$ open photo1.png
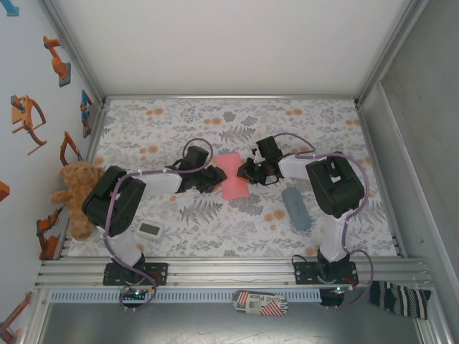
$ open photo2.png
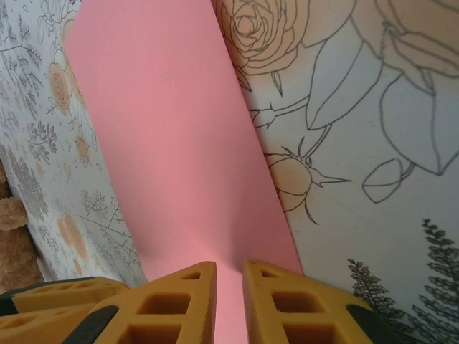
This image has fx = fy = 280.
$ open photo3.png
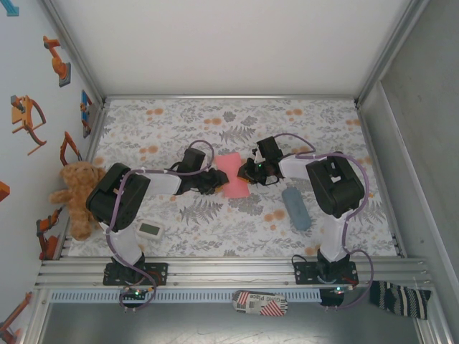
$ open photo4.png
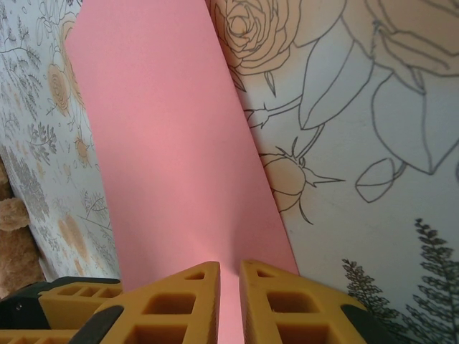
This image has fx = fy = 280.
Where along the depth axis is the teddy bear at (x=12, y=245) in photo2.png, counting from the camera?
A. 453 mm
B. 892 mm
A. 453 mm
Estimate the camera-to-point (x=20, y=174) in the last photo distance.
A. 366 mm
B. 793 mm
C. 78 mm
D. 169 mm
A. 366 mm
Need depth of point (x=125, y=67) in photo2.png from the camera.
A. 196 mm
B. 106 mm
B. 106 mm
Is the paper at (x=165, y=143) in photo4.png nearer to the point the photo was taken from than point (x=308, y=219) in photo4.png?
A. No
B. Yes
A. No
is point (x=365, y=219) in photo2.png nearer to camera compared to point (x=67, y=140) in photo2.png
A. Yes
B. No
A. Yes
